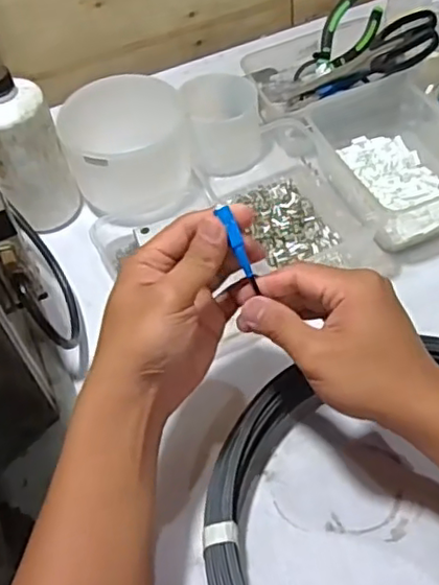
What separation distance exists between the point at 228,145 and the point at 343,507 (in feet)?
1.25

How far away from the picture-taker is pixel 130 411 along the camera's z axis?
37.6 cm

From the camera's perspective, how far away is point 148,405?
0.38 m

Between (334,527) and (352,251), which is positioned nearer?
(334,527)

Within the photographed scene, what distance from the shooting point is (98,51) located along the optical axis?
0.90m

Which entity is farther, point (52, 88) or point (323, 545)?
point (52, 88)

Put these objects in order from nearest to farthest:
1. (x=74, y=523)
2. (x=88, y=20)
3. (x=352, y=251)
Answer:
(x=74, y=523) < (x=352, y=251) < (x=88, y=20)

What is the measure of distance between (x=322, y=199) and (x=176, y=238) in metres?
0.29

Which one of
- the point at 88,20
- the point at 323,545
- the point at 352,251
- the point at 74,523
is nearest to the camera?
the point at 74,523

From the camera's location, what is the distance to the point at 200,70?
2.654 ft

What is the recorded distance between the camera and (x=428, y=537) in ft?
1.42

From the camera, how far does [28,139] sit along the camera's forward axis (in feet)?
1.87

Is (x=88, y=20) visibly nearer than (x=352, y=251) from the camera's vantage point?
No

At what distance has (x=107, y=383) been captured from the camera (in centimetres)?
37.5

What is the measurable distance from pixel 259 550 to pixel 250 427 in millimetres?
82

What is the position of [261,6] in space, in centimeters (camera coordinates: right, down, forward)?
(6.5, -43.2, 95.3)

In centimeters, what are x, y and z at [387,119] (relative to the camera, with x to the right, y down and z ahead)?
(18.0, -18.6, 67.4)

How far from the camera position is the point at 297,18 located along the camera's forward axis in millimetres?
982

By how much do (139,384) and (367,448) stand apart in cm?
19.7

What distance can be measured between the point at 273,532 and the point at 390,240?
0.28 meters

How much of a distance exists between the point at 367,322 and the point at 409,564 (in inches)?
6.84

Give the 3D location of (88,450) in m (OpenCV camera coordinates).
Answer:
(-0.073, 0.089, 0.368)

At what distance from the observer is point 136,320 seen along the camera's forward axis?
37.3 centimetres
